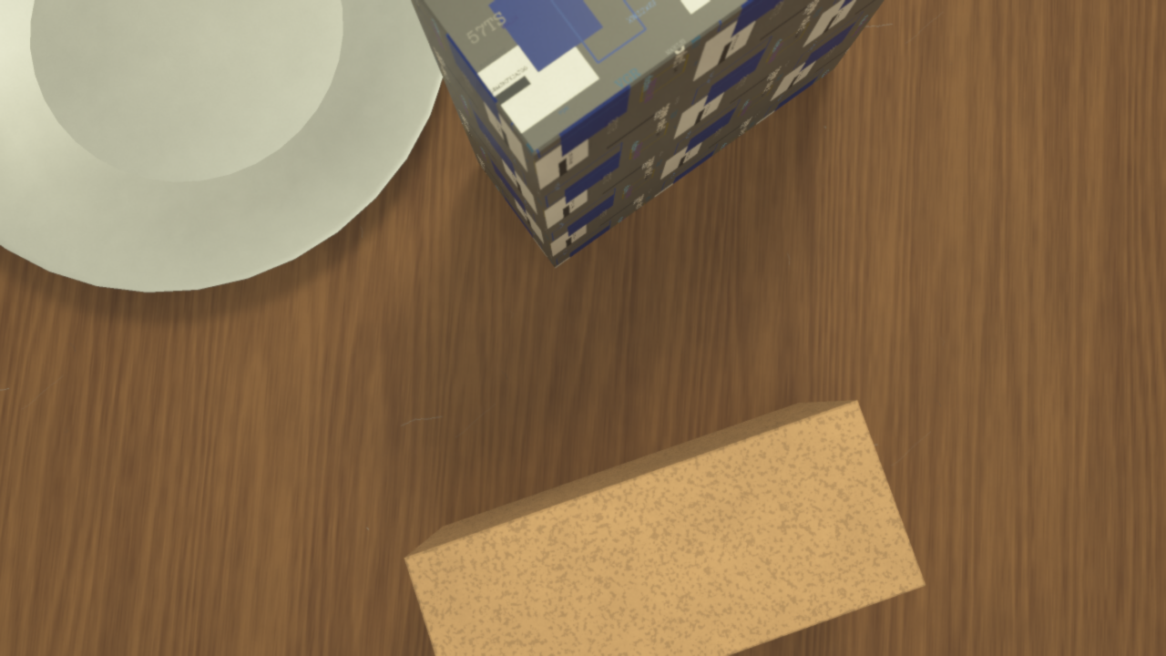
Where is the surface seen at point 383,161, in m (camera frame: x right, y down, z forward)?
(-0.094, -0.078, 0.434)

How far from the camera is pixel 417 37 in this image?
0.44m

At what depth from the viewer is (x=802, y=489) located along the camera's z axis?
0.34 m

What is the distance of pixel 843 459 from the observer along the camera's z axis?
34.6 centimetres

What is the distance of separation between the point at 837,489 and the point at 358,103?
0.28 m

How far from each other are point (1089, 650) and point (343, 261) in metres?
0.40

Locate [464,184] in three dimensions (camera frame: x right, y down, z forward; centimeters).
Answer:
(-5.9, -7.1, 45.4)

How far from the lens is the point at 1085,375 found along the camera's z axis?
0.45 metres

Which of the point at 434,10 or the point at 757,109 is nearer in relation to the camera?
the point at 434,10

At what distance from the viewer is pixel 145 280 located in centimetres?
42.7

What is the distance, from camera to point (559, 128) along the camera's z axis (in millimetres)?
252

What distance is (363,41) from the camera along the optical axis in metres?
0.45

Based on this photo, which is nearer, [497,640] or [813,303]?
[497,640]

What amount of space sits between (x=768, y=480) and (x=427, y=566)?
5.15 inches

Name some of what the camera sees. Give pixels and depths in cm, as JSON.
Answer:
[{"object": "box", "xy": [678, 548], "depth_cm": 34.3}]

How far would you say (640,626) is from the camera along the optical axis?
0.34m

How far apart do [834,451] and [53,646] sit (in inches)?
14.56

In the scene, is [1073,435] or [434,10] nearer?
[434,10]
